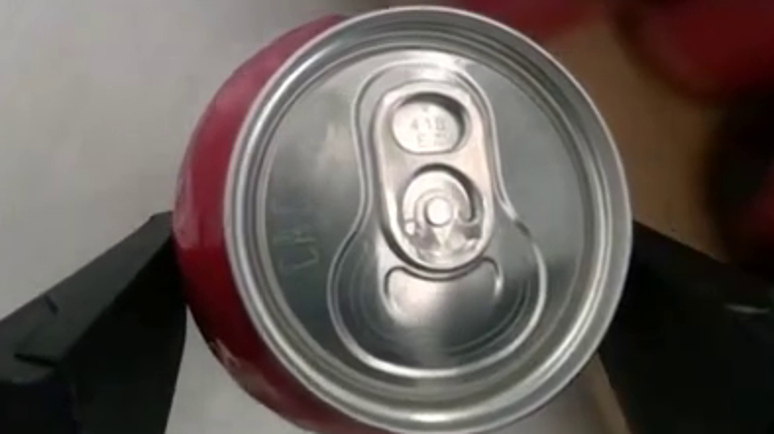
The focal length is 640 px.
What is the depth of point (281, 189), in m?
0.083
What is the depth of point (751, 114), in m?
0.201
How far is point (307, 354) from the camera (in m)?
0.078
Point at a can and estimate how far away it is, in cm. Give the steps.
Location: (401, 217)
Edges: (180, 258), (625, 194)
Size in the image = √((625 − 180)² + (258 − 194)²) = 450 px
True size ≈ 6.3 cm
Depth = focal length × true size / size in the image = 640 × 6.3 / 450 = 9.0 cm
